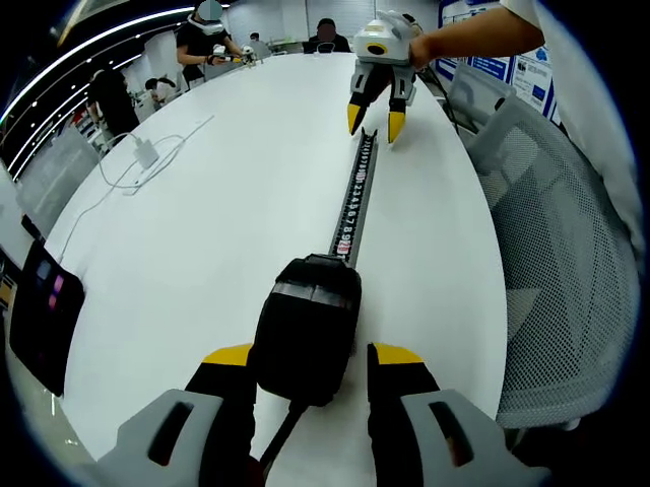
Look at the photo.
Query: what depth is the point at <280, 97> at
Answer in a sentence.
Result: It's 46.5 centimetres away.
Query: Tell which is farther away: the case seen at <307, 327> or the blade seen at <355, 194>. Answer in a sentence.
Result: The farther one is the blade.
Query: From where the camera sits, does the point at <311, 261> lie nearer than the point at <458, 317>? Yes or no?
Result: Yes
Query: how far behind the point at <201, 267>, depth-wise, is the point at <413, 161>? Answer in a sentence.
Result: The point at <413, 161> is farther by 7.7 centimetres.
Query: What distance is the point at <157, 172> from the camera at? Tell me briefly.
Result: 31.6 centimetres.
